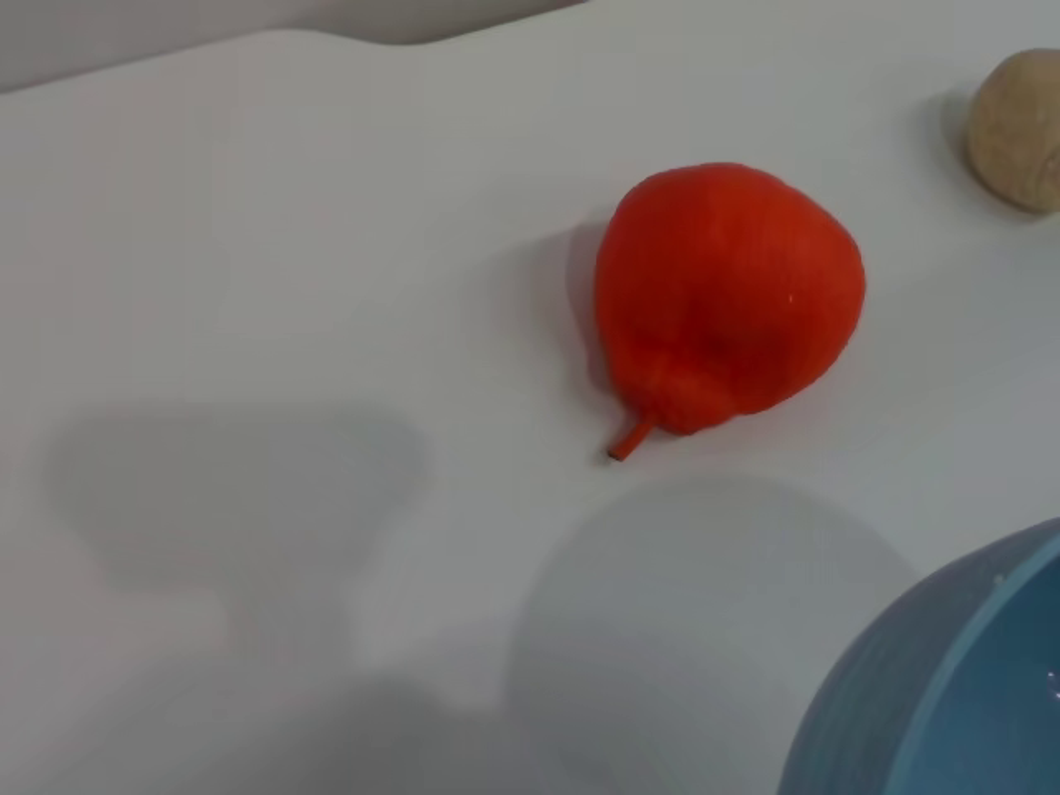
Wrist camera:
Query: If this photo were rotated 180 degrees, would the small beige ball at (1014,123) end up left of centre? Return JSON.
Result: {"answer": "yes"}
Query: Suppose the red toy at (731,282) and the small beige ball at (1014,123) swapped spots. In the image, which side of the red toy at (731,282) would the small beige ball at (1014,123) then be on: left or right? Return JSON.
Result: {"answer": "left"}
